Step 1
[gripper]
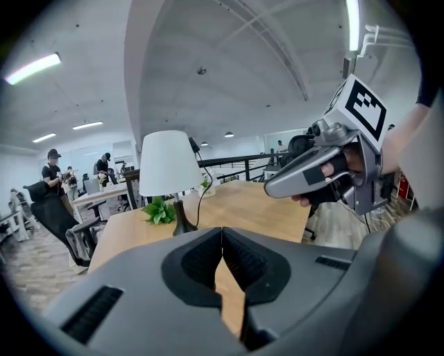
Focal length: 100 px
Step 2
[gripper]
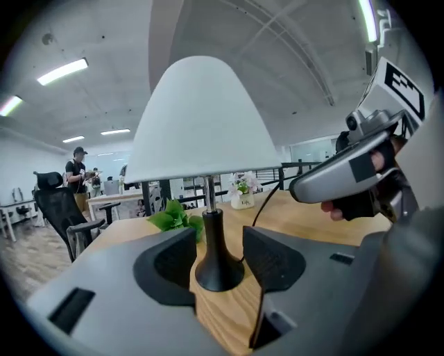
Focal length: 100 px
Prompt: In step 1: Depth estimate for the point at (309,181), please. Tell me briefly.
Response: Roughly 10.6 cm.

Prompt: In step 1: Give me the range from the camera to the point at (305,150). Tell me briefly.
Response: Maybe 80.4 cm.

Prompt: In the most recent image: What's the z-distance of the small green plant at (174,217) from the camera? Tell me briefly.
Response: 30.6 cm from the camera.

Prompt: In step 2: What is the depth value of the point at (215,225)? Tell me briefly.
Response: Roughly 16.0 cm from the viewpoint.

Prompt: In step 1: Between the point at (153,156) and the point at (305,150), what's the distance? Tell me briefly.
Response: They're about 111.9 cm apart.

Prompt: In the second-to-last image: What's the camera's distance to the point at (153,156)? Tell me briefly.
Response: Roughly 25.2 cm.

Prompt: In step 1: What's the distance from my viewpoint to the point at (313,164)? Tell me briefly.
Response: Its depth is about 10.3 cm.

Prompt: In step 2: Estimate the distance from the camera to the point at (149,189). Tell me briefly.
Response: It's 69.2 cm away.

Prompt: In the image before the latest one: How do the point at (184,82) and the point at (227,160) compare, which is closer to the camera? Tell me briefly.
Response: The point at (227,160) is in front.

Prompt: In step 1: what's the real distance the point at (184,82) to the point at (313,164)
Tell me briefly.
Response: Roughly 419.4 cm in a straight line.

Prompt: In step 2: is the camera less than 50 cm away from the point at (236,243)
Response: Yes.

